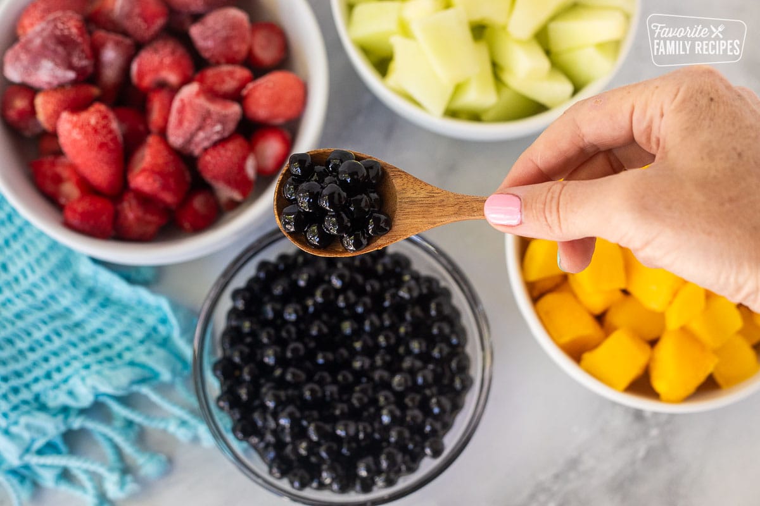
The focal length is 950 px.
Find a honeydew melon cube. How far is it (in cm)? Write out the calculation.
Position in the image: (418, 76)
Edges: (391, 37), (442, 114)
Apparent span = sqrt((442 - 391)**2 + (114 - 37)**2) = 92 px
True span ~ 4.0 cm
Depth = focal length * true span / apparent span = 950 * 4.0 / 92 = 41.3 cm
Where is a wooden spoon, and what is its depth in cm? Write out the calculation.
Position in the image: (396, 204)
Edges: (274, 210), (482, 205)
Apparent span = sqrt((482 - 274)**2 + (210 - 205)**2) = 208 px
True span ~ 7.8 cm
Depth = focal length * true span / apparent span = 950 * 7.8 / 208 = 35.6 cm
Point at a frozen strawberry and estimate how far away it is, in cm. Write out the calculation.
Position in the image: (94, 147)
Edges: (79, 112), (115, 194)
Apparent span = sqrt((115 - 79)**2 + (194 - 112)**2) = 90 px
True span ~ 3.9 cm
Depth = focal length * true span / apparent span = 950 * 3.9 / 90 = 41.2 cm
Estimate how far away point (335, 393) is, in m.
0.417
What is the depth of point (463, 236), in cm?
46.9
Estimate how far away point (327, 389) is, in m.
0.417
